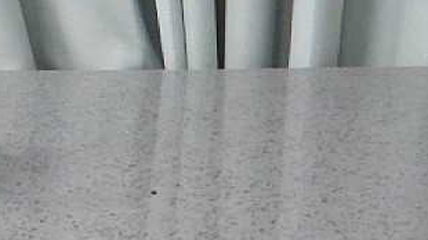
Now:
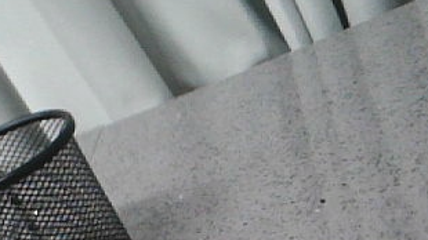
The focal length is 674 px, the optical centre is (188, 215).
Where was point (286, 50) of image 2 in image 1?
[161, 67]
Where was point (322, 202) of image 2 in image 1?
[153, 193]
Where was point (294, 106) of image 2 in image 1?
[153, 112]
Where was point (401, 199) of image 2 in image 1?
[227, 210]
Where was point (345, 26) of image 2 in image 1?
[221, 67]
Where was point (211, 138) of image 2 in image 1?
[62, 113]
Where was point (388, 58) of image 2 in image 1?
[251, 102]
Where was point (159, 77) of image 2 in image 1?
[28, 46]
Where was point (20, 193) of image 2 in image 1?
out of view
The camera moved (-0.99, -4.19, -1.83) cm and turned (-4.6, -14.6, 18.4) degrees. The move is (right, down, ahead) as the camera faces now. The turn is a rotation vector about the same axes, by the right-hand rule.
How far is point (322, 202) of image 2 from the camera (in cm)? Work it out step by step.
Match in image 1: (153, 193)
Lens distortion: small
Corrected for the turn = (153, 193) rotated by (4.6, 14.6, -18.4) degrees = (310, 123)
Disparity in y = 123 - 202 = -79 px
Pixels from centre = 123 - 215 = -92 px
Depth = (focal length · move down - pixels from centre · move ahead) / disparity = (674 · (-4.19) - (-92) · (-1.83)) / (-79) = (-2824.06 - 168.36) / (-79) = -2992.42 / (-79) = 37.9 cm
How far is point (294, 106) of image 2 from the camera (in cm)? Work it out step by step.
Match in image 1: (153, 112)
Lens distortion: small
Corrected for the turn = (153, 112) rotated by (4.6, 14.6, -18.4) degrees = (284, 44)
Disparity in y = 44 - 106 = -62 px
Pixels from centre = 44 - 215 = -171 px
Depth = (focal length · move down - pixels from centre · move ahead) / disparity = (674 · (-4.19) - (-171) · (-1.83)) / (-62) = (-2824.06 - 312.93) / (-62) = -3136.99 / (-62) = 50.6 cm
